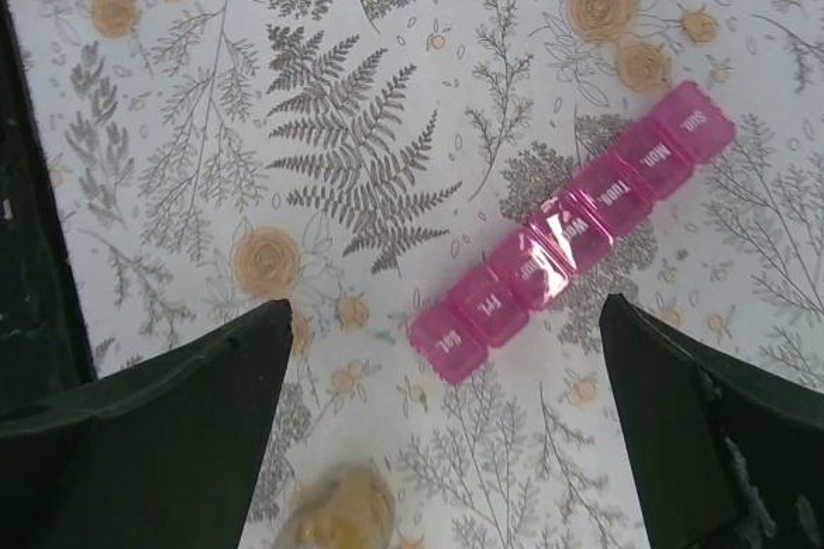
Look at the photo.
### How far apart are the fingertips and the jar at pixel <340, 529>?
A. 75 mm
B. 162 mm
B.

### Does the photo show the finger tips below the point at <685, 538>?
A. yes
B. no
B.

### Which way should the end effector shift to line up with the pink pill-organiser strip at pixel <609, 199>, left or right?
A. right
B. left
A.

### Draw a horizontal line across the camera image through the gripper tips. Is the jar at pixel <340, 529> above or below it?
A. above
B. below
B.

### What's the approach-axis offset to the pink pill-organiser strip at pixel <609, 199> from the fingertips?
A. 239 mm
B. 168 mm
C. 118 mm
C.

